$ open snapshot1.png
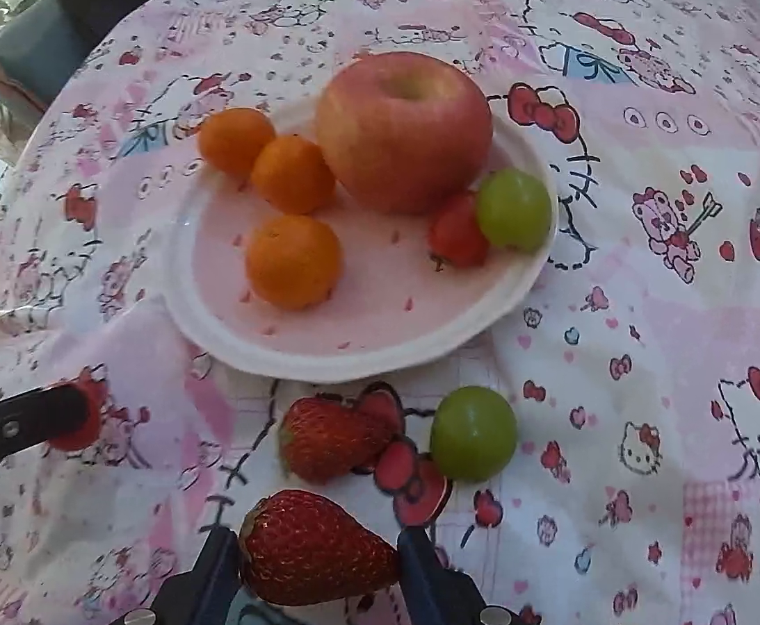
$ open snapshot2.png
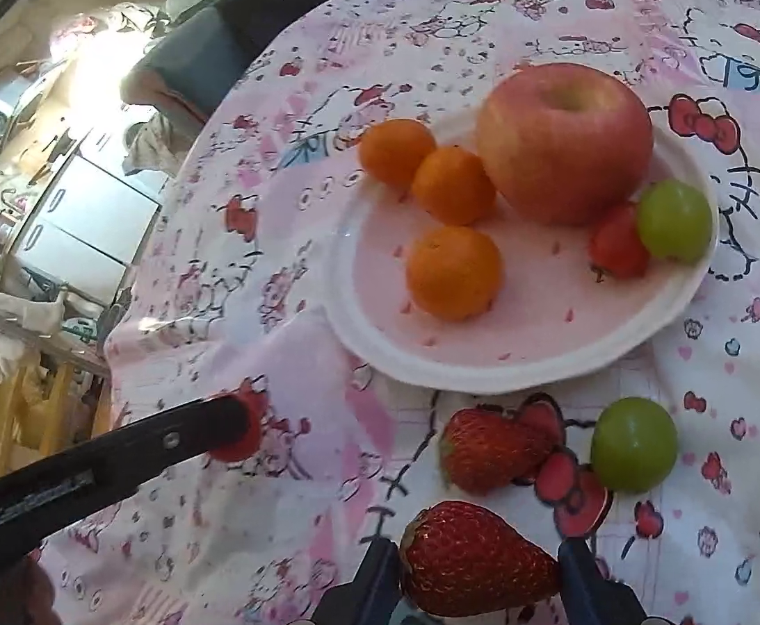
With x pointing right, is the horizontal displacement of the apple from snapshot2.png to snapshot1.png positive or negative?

Negative

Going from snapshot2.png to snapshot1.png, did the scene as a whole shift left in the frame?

Yes

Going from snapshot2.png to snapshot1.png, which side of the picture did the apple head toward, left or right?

Left

